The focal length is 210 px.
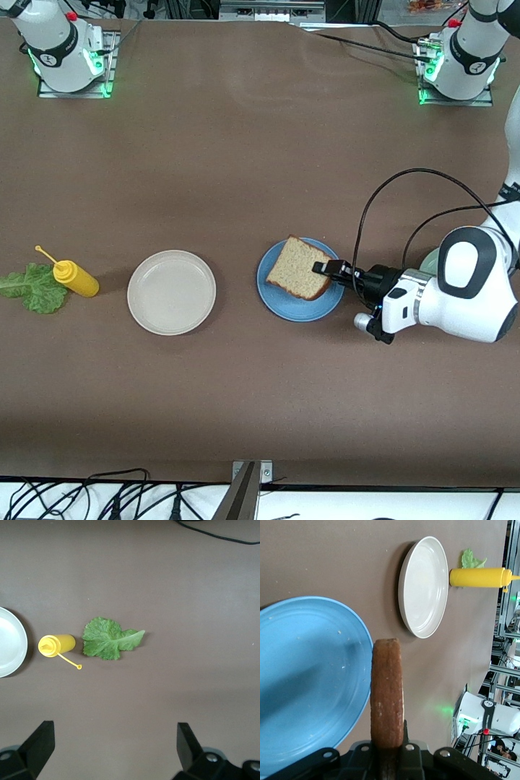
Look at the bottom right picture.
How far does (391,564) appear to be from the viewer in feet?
1.165

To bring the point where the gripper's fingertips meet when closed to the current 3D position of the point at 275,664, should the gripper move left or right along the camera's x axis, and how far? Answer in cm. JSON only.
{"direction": "left", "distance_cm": 11.8}

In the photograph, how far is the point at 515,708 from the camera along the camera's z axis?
843 millimetres

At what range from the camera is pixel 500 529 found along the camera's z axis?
3.223ft

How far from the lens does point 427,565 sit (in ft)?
1.444

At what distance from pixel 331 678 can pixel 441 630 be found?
15.57 inches

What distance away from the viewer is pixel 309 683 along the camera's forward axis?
25.8 centimetres

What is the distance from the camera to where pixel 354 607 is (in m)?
0.306

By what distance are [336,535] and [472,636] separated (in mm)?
784

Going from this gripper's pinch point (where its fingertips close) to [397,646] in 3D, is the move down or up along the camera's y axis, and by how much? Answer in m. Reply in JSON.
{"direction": "up", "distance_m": 0.066}

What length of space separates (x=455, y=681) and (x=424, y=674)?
32.7 centimetres

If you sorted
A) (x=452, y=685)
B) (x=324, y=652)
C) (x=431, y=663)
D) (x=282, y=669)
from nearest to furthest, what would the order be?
(x=282, y=669) < (x=324, y=652) < (x=431, y=663) < (x=452, y=685)

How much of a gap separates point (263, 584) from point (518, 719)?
947 mm

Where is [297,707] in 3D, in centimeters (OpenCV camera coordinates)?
(-10.7, 6.7, 24.9)

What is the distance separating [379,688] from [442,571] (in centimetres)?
42.7

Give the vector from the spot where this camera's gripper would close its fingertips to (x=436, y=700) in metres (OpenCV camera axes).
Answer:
(0.149, 0.099, 0.506)

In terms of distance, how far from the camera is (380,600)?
35.0 cm

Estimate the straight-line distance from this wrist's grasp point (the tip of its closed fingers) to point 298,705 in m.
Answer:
0.138

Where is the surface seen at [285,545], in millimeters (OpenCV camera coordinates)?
(-104, -104, 216)

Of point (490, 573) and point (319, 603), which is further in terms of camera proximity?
point (490, 573)

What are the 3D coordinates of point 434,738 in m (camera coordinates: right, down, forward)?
(0.158, 0.313, 0.726)

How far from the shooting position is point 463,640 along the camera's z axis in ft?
2.669

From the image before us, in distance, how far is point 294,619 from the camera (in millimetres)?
227

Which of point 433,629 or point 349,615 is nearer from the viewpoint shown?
point 349,615

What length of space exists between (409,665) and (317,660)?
0.249 metres

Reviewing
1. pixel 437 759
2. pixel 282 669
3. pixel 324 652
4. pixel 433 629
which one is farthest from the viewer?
pixel 433 629
